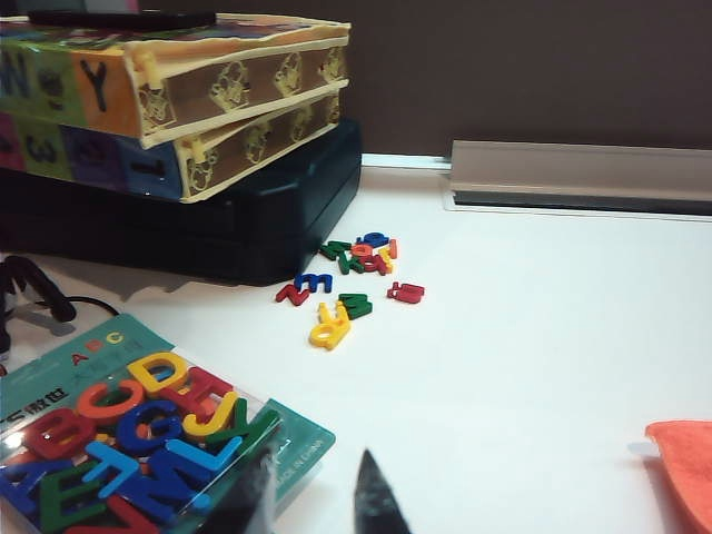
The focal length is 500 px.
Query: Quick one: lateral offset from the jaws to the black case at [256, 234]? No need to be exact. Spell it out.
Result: left eight centimetres
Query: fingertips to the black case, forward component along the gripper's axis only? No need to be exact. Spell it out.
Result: thirty-one centimetres
